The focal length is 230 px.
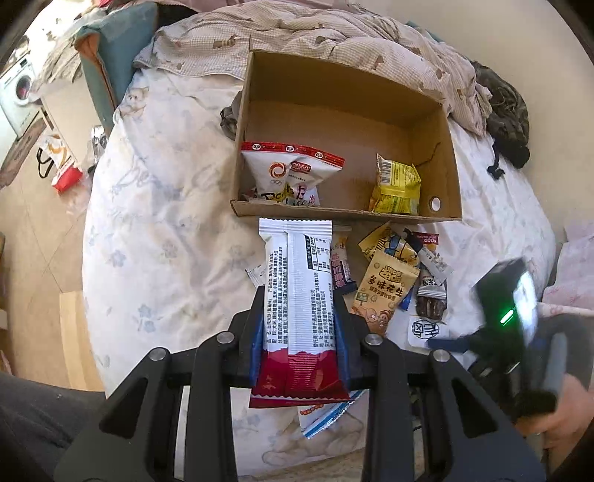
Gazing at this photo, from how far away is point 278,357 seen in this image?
0.262 ft

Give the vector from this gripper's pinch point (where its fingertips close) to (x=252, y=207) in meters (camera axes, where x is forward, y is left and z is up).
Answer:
(0.079, 0.043, 0.063)

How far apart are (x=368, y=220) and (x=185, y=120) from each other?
0.342 metres

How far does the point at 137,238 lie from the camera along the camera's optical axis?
22.6cm

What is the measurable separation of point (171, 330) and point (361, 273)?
0.735 ft

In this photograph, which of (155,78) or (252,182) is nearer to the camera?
(252,182)

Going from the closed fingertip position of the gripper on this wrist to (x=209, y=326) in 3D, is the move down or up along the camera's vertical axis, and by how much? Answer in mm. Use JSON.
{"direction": "down", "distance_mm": 56}

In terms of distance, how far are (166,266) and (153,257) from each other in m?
0.021

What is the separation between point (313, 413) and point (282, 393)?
13.0 centimetres

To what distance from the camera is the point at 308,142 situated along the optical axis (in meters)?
0.301

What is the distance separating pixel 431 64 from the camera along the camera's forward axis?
0.375 meters

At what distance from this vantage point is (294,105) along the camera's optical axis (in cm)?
29.8

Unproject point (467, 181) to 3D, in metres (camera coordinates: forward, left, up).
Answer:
(0.401, -0.382, 0.128)

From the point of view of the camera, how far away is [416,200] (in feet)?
0.993

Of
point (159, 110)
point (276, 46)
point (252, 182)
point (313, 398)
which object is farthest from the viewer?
point (276, 46)

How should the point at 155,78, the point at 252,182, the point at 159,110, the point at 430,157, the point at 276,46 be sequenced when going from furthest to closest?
the point at 276,46 → the point at 155,78 → the point at 159,110 → the point at 430,157 → the point at 252,182

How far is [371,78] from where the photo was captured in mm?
229

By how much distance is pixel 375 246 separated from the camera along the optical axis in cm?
24.5

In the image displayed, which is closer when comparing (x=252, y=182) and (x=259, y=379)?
(x=259, y=379)

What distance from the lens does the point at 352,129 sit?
12.54 inches

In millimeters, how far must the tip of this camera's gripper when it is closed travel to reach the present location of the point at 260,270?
123

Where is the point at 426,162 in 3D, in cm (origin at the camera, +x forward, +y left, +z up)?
(30.7, -20.1, 11.8)

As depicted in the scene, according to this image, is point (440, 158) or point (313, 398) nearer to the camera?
point (313, 398)

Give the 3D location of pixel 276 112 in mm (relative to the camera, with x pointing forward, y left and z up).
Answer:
(292, 31, 179)

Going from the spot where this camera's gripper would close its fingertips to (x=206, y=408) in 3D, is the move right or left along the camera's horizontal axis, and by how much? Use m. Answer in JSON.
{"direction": "left", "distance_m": 0.024}

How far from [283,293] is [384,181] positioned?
0.238 m

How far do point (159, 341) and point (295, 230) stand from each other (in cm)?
18.9
